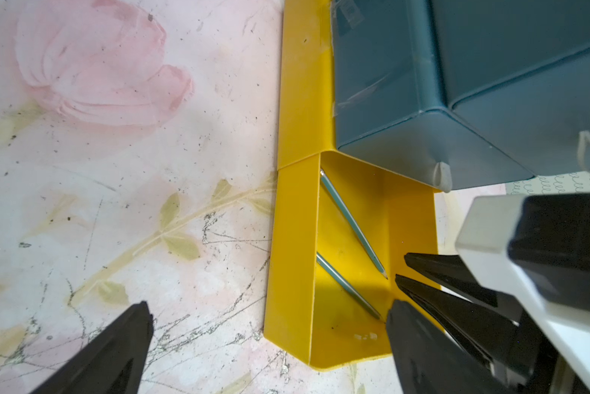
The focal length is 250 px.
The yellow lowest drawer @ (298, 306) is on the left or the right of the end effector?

right

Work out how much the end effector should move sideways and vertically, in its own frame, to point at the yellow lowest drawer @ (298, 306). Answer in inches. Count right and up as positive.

[1, -3]

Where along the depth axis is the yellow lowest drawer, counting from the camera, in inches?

7

